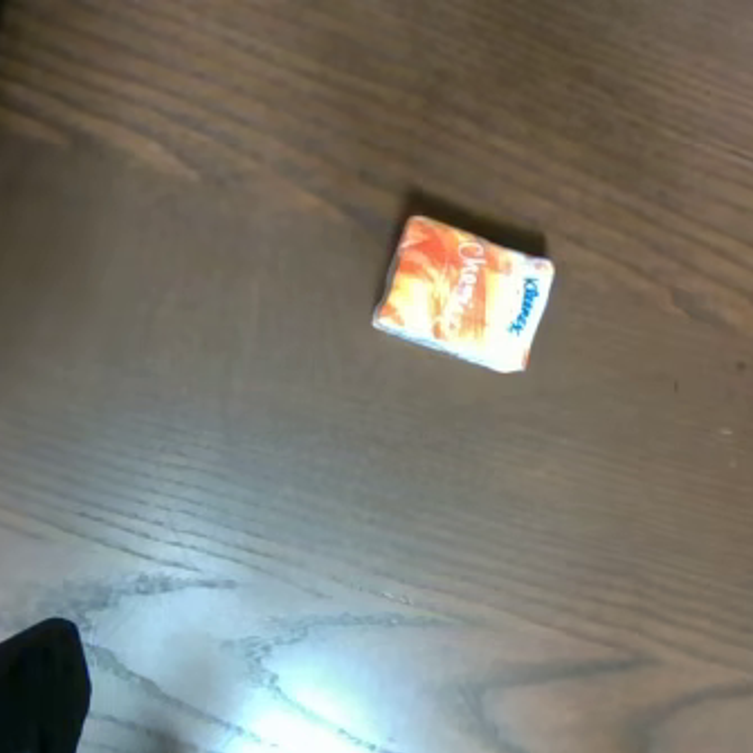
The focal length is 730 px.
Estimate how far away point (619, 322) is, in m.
0.376
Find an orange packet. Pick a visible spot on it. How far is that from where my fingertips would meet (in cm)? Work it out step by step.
Where the fingertips would meet: pixel (421, 664), depth: about 9.5 cm
Orange packet: pixel (464, 300), depth: about 33.4 cm
Forward = object depth - fingertip depth = 33.4 - 9.5 = 23.9 cm
Right of the fingertips: about 1.7 cm
Down from the fingertips: about -8.2 cm
Total distance = sqrt(forward^2 + right^2 + down^2) = sqrt(23.9^2 + 1.7^2 + (-8.2)^2) = 25.3 cm
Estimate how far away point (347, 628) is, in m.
0.366
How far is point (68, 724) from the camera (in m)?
0.097
